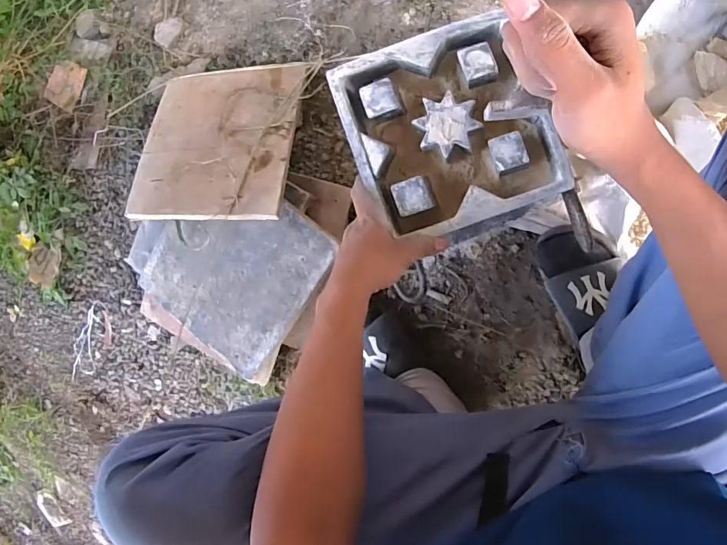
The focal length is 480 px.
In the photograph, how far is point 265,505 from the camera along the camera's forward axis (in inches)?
12.55

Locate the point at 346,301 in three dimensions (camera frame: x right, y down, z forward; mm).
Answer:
(-15, 27, 438)

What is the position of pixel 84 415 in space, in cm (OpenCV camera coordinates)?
(-57.8, 29.6, 82.4)

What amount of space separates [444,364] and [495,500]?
11.52 inches

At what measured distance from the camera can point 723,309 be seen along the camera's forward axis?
23.6cm

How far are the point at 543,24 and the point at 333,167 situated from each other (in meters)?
0.516

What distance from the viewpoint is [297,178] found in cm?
66.2

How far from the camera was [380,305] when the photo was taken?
67.8cm

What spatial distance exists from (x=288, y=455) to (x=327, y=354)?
9.6 centimetres

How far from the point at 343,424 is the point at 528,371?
0.394 metres

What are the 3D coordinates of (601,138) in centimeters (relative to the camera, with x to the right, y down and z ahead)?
(11.8, -6.7, 21.0)

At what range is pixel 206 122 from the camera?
25.59 inches

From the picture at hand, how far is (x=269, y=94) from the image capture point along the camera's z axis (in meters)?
0.645

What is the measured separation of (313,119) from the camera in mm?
684

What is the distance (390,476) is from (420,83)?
45.1 cm

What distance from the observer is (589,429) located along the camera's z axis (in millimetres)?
404

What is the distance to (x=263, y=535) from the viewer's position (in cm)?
30.1
